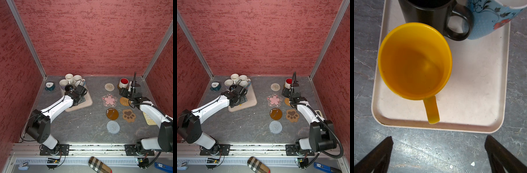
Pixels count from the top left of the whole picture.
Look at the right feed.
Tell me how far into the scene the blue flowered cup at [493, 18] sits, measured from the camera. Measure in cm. 13.6 cm from the camera.
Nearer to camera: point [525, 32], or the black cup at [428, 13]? The black cup at [428, 13], I think.
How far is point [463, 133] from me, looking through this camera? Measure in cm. The camera is 21.5 cm from point [463, 133].
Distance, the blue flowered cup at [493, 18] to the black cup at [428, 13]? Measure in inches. approx 3.5 in
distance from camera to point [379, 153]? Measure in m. The depth is 0.074 m.
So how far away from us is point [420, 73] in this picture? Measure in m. Its depth is about 0.201 m.
